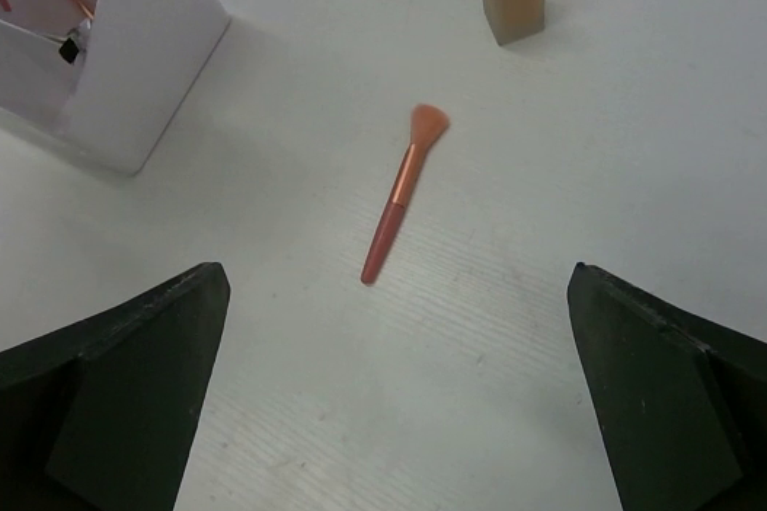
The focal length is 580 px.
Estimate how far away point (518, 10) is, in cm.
34.3
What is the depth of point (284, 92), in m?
0.40
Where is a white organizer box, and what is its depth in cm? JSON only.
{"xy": [109, 104], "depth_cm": 35.0}
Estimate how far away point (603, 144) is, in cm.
33.5
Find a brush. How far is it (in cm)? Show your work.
Position in the image: (430, 121)
Opposite edges: (369, 247), (436, 108)
Apparent size = sqrt((436 - 369)^2 + (247 - 108)^2) = 154 px
Actual size: about 9.7 cm
Depth = focal length * actual size / apparent size = 580 * 9.7 / 154 = 36.5 cm
